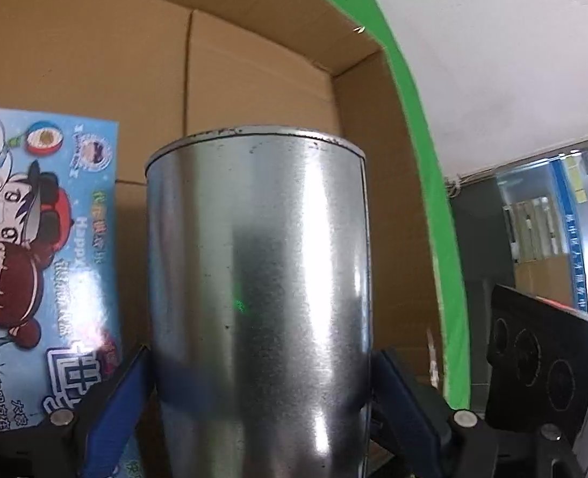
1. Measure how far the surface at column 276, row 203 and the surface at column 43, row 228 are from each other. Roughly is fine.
85mm.
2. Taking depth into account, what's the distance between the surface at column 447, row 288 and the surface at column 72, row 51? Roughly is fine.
519mm.
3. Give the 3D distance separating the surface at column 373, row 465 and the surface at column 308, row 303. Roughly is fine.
114mm.
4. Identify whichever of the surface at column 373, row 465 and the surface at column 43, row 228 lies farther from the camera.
The surface at column 373, row 465.
